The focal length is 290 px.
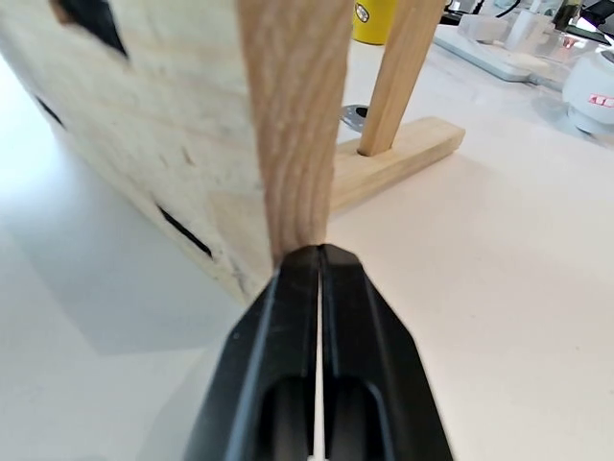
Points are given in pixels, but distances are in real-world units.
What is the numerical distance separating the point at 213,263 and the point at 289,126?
80mm

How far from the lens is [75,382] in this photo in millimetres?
110

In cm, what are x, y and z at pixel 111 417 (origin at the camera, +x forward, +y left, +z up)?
(10.5, 7.2, -6.2)

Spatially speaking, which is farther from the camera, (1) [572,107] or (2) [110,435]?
(1) [572,107]

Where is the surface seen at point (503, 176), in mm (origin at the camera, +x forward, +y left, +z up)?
(254, -167, 59)

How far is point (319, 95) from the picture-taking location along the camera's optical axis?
77 mm

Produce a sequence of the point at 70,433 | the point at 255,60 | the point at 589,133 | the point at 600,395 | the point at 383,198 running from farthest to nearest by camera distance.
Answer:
the point at 589,133 → the point at 383,198 → the point at 600,395 → the point at 70,433 → the point at 255,60

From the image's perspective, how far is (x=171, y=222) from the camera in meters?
0.14

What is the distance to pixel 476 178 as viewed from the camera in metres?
0.25

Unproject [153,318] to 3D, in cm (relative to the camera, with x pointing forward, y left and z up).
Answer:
(12.8, 7.0, -3.2)

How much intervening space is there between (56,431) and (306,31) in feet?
0.49

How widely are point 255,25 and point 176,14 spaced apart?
1.9cm

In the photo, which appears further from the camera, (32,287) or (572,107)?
(572,107)

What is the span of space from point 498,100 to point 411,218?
322mm

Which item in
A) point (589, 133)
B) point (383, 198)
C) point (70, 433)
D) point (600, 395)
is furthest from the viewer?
point (589, 133)

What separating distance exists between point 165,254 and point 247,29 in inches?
4.82

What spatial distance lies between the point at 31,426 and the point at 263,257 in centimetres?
10.4

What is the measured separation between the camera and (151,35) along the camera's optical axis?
7.0 centimetres

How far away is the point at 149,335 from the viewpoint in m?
0.12

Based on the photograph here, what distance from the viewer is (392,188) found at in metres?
0.22

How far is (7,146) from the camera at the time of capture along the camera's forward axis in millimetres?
197

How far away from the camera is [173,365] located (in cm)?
11.6

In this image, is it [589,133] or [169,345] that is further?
[589,133]
